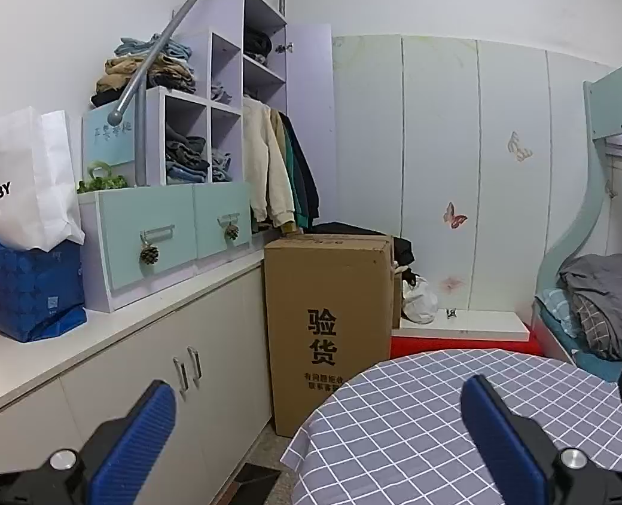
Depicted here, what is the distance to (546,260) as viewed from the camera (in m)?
1.651

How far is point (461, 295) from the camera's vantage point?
183.9 centimetres

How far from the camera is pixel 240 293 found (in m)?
1.215

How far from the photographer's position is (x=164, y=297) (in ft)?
2.983

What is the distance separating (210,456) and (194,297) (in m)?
0.516

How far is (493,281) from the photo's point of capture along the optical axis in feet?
5.830

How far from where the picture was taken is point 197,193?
1109 mm

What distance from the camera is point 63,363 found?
0.534 meters

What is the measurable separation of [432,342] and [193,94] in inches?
55.51

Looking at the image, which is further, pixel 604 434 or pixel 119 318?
pixel 119 318

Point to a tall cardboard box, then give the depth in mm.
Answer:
(327,323), 1302 mm

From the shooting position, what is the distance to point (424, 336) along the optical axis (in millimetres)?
1595

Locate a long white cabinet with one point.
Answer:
[170,376]

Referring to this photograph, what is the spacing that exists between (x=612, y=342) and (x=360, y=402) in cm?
116.2

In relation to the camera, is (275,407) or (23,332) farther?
(275,407)

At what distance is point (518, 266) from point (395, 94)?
43.49 inches

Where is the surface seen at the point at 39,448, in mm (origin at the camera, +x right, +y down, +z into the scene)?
(-480, 332, 445)

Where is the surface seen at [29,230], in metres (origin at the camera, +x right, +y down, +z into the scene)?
(-0.572, -0.056, 0.589)
